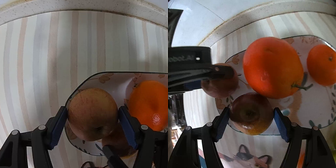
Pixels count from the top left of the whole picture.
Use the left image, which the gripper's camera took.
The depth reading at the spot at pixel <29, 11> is twelve centimetres.
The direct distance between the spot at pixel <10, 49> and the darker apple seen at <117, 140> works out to twenty-three centimetres.
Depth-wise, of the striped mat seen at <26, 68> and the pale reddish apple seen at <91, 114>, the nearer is the pale reddish apple.
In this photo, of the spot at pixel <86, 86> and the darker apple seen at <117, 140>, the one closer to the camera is the darker apple seen at <117, 140>.
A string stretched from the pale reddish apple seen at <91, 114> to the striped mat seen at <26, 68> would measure thirteen centimetres.
